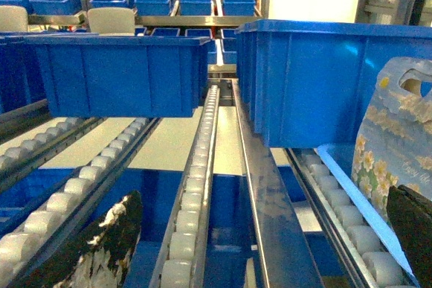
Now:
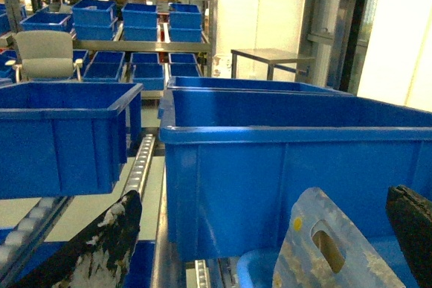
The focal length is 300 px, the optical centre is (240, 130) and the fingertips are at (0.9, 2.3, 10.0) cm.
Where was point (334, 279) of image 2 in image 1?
[423, 100]
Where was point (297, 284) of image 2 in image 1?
[383, 131]
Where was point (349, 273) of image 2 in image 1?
out of view
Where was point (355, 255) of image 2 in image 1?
out of view
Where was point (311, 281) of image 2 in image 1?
[398, 118]
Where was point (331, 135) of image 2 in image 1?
[411, 31]
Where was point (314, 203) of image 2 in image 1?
[401, 63]
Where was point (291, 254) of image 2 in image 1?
[376, 111]
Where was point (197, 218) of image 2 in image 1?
[284, 104]
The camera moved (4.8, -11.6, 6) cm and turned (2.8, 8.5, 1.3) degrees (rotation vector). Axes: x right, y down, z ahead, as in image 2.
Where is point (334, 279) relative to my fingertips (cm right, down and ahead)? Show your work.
Same point in image 1: (423, 100)
Lens distortion: small
Corrected for the turn = (423, 100) rotated by (-2.8, -8.5, -1.3) degrees = (366, 113)
Disparity in y = 113 - 279 = -166 px
Pixels from centre = 113 - 130 = -17 px
Depth = (focal length * move down - pixels from centre * move ahead) / disparity = (300 * (-11.6) - (-17) * 6) / (-166) = (-3480 - (-102)) / (-166) = -3378 / (-166) = 20.3 cm
Right of the camera ~ 6.5 cm
Down from the camera ~ 10.2 cm
Offset = (right, down, depth) - fingertips = (6.5, 10.2, 20.3) - (0.9, 2.3, 10.0) = (5.6, 7.9, 10.3) cm
Would closing now pinch that exact spot? no
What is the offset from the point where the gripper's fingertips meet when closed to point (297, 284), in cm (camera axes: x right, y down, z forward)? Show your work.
Same point in image 1: (383, 131)
Lens distortion: small
Corrected for the turn = (383, 131) rotated by (-2.8, -8.5, -1.3) degrees = (332, 143)
Disparity in y = 143 - 284 = -141 px
Pixels from centre = 143 - 130 = 13 px
Depth = (focal length * move down - pixels from centre * move ahead) / disparity = (300 * (-11.6) - 13 * 6) / (-141) = (-3480 - 78) / (-141) = -3558 / (-141) = 25.2 cm
Right of the camera ~ 4.9 cm
Down from the camera ~ 13.1 cm
Offset = (right, down, depth) - fingertips = (4.9, 13.1, 25.2) - (0.9, 2.3, 10.0) = (4.0, 10.8, 15.2) cm
Would closing now pinch that exact spot? no
